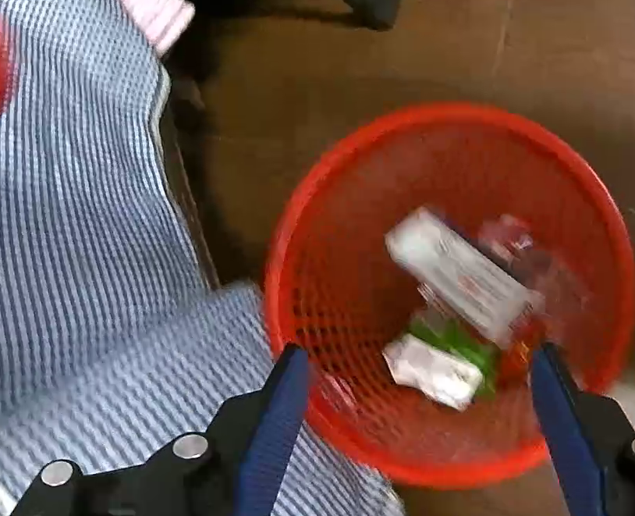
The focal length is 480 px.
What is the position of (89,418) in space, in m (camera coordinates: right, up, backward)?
(-0.102, -0.068, -0.185)

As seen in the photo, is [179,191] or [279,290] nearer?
[279,290]

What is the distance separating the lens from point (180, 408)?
22.1 centimetres

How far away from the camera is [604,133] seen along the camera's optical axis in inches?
14.35

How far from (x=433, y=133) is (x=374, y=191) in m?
0.063

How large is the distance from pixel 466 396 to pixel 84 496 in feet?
0.904

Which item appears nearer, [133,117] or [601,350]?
[601,350]

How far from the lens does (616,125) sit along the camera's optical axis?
14.14 inches

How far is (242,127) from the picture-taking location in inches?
22.42

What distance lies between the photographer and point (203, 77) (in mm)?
623

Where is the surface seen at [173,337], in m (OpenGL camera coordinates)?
(-0.079, -0.042, -0.249)

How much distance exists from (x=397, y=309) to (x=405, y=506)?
0.193 meters

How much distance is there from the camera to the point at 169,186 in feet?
1.322

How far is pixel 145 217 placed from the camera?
35.1 cm

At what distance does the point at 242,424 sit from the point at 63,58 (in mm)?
379

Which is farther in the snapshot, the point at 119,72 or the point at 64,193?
the point at 119,72

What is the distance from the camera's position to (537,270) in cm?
29.7
